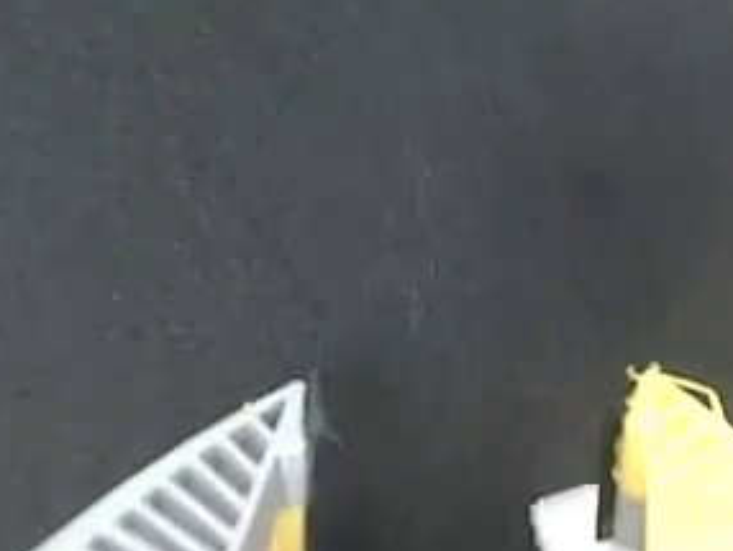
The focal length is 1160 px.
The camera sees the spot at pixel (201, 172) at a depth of 16.4cm.
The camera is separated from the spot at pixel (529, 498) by 16.2cm.
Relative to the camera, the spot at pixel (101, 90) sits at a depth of 16.3cm.
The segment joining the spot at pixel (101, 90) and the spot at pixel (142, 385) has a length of 4.2cm.
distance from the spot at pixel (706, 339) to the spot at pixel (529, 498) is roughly 3.7cm
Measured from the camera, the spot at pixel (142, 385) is 15.4cm away.
